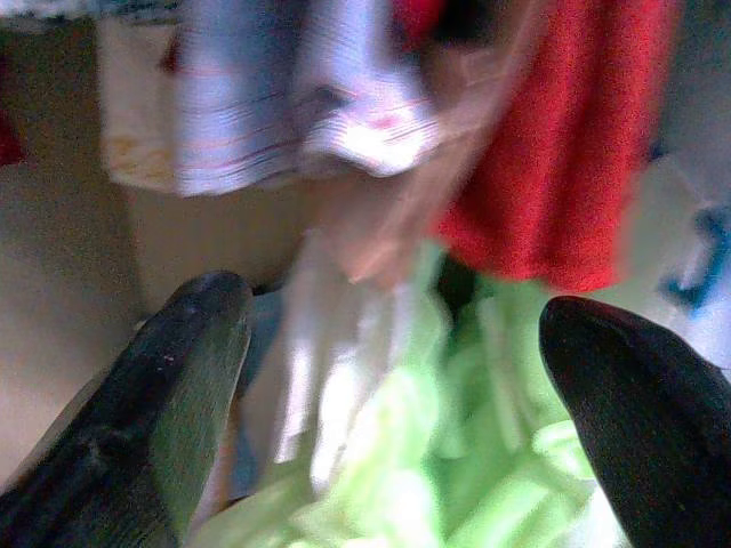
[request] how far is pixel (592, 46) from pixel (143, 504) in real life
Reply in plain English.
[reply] Approximately 13.2 cm.
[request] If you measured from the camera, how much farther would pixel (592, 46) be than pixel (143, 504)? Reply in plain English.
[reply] Looks like 5.3 cm.
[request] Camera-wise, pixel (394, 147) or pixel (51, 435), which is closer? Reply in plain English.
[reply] The nearer one is pixel (51, 435).
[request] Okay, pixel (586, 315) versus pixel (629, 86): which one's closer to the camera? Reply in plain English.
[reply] Looks like pixel (586, 315).
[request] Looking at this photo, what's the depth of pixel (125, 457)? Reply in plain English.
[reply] 5.6 cm, roughly.
